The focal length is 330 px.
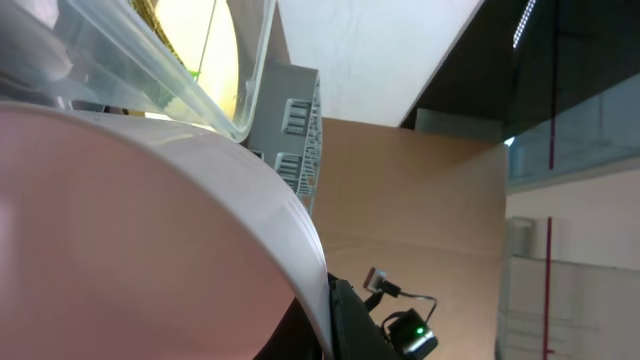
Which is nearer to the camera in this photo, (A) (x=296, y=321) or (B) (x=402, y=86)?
(A) (x=296, y=321)

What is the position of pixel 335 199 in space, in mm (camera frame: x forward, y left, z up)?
(1157, -47, -66)

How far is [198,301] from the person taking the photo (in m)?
0.125

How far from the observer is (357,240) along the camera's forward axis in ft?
3.722

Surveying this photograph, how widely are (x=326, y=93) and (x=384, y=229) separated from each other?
0.505 metres

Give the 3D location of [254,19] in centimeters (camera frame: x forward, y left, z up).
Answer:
(19.1, 4.0, 9.5)

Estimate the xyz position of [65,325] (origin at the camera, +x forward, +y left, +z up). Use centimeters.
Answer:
(11.1, 8.9, -5.0)

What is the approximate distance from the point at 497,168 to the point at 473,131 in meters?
0.166

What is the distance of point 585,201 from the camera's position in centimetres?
204.7

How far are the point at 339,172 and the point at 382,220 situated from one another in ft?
0.748

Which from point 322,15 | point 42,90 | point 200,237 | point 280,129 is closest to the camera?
point 200,237

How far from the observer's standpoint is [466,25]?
2.079ft

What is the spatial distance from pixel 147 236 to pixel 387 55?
752 mm

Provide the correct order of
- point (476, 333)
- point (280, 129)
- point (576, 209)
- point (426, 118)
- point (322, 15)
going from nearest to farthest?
point (280, 129) → point (322, 15) → point (476, 333) → point (426, 118) → point (576, 209)

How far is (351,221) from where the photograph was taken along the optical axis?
3.756 ft

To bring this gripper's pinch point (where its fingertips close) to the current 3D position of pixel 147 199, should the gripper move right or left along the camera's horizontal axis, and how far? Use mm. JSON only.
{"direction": "left", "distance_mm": 56}

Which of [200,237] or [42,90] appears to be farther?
[42,90]

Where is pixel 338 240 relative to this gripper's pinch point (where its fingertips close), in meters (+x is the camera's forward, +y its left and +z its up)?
(1.040, -0.057, -0.174)

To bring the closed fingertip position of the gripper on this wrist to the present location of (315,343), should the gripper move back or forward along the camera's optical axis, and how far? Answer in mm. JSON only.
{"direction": "back", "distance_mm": 32}

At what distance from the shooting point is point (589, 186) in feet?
6.587

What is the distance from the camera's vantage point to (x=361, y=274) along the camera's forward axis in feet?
3.659

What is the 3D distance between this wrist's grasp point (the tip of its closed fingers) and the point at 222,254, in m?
0.042

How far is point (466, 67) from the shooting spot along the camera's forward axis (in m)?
1.021

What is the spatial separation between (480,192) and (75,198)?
48.81 inches

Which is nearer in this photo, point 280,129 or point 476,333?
point 280,129

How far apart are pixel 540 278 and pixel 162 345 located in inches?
108.64

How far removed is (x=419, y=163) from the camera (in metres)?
1.176
